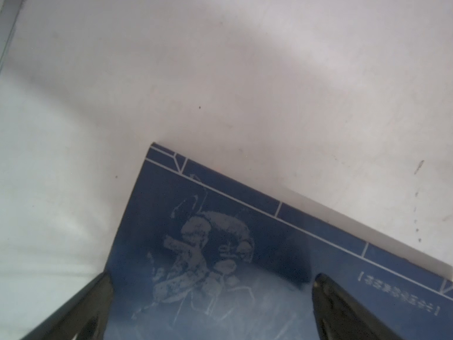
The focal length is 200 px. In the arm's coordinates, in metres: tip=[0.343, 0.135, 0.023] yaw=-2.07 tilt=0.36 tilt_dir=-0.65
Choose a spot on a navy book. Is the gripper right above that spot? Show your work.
Navy book: pixel (218, 256)
Spot straight below the gripper: (208, 280)
Gap right in the picture: about 0.006 m
Gap up in the picture: about 0.012 m
Picture right, in the arm's axes = (cos(yaw), sin(yaw)) = (cos(-2.07), sin(-2.07)) = (-0.479, -0.878)
Picture up, in the arm's axes = (-sin(yaw), cos(yaw)) = (0.878, -0.479)
Move = gap right * picture right + gap up * picture up = 0.006 * (-0.479, -0.878) + 0.012 * (0.878, -0.479) = (0.008, -0.011) m
Target = tip + move = (0.343, 0.135) + (0.008, -0.011) = (0.351, 0.124) m
Distance to move = sqrt(0.008^2 + (-0.011)^2) = 0.014 m
Lined up (within 0.02 m)? 0.014 < 0.02, so yes
